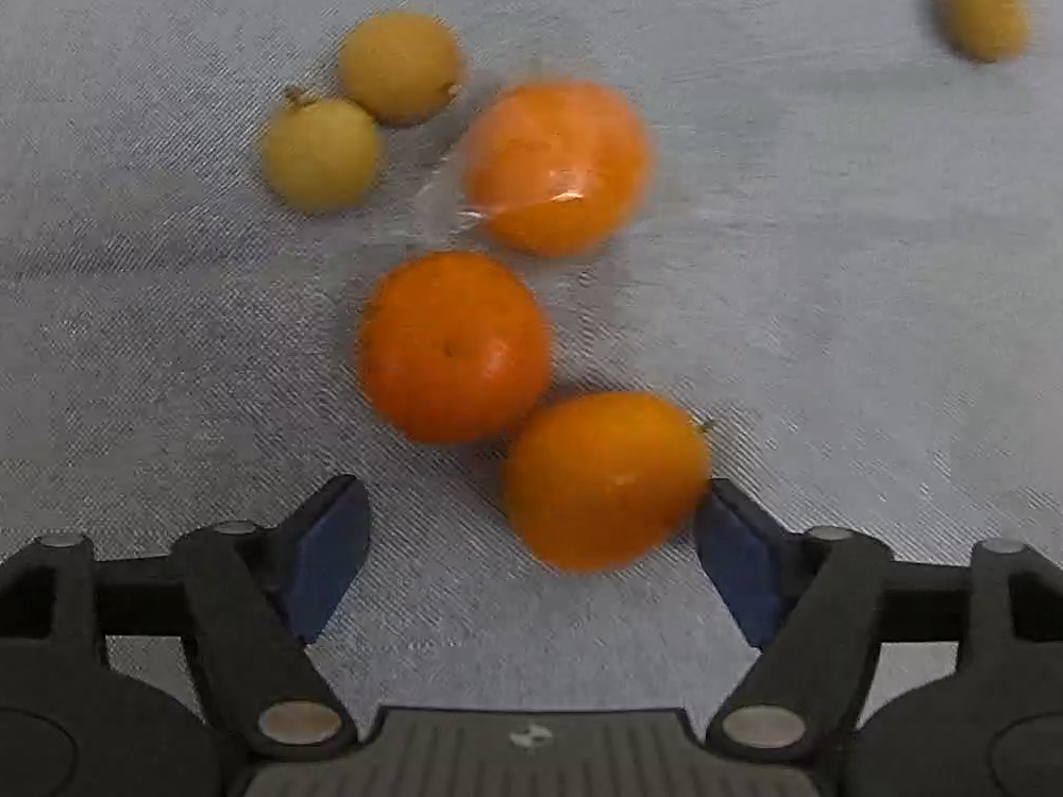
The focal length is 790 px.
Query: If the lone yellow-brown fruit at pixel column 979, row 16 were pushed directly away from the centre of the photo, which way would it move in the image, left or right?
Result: Right.
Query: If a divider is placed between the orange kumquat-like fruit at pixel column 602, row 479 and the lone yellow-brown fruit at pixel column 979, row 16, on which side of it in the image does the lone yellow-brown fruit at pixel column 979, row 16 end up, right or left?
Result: Right.
